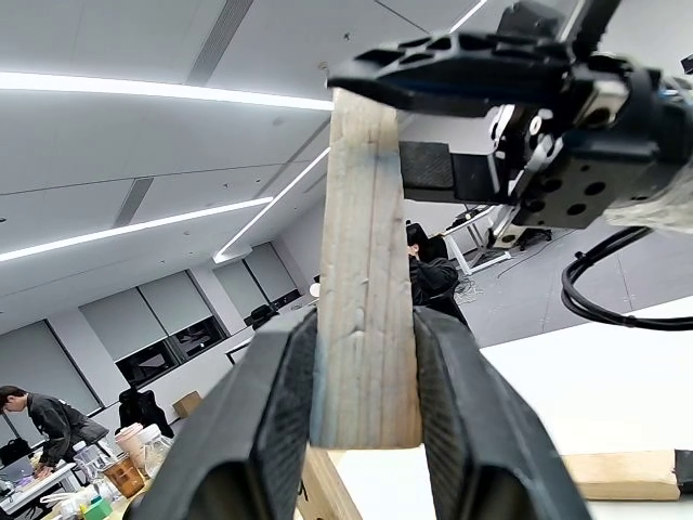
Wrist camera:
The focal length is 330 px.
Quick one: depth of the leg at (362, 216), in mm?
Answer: 105
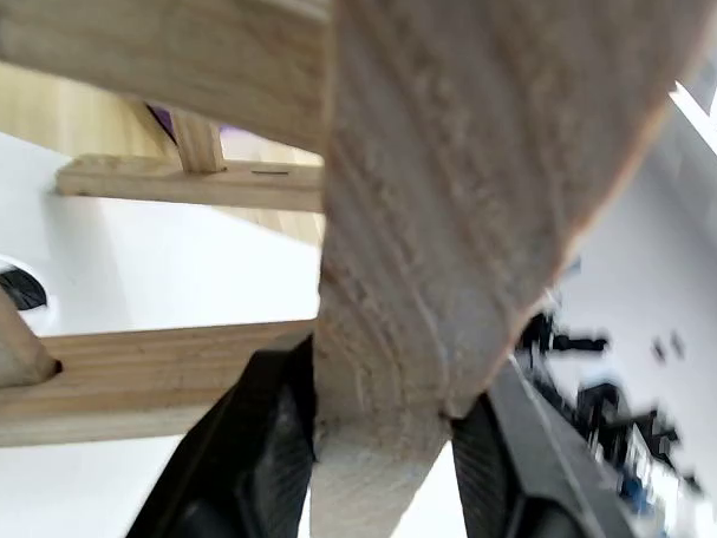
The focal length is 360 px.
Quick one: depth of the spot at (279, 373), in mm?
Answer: 64
